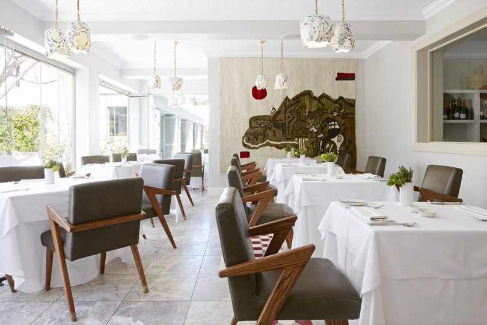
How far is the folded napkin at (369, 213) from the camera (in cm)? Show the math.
Opposite edges: (351, 209), (388, 216)
Real size ≈ 19.8 cm
Apparent size = √((388 − 351)² + (216 − 209)²) = 38 px
Focal length ≈ 350 px
Distance from the camera = focal length × real size / apparent size = 350 × 19.8 / 38 = 182.4 cm
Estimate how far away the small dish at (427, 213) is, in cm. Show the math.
Opposite edges: (417, 212), (436, 214)
Real size ≈ 10.0 cm
Apparent size = √((436 − 417)² + (214 − 212)²) = 19 px
Distance from the camera = focal length × real size / apparent size = 350 × 10.0 / 19 = 184.2 cm
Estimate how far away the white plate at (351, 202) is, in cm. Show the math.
Opposite edges: (340, 202), (366, 202)
Real size ≈ 16.3 cm
Apparent size = 366 − 340 = 26 px
Distance from the camera = focal length × real size / apparent size = 350 × 16.3 / 26 = 219.4 cm
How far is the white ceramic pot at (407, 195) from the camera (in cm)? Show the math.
Opposite edges: (406, 182), (406, 206)
Real size ≈ 14.6 cm
Apparent size = 206 − 182 = 24 px
Distance from the camera = focal length × real size / apparent size = 350 × 14.6 / 24 = 212.9 cm
